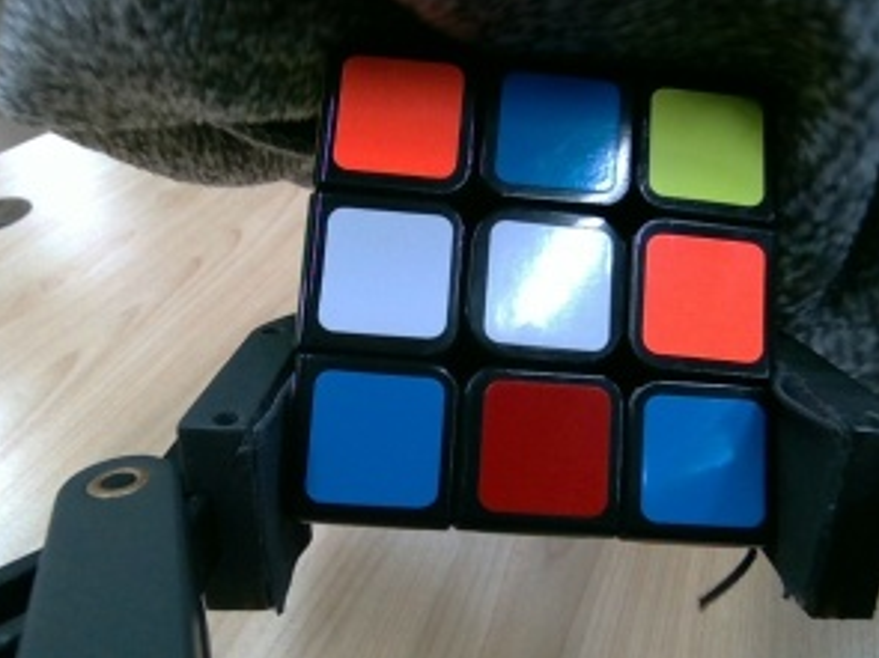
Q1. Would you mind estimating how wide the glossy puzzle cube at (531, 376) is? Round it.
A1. 6 cm or so.

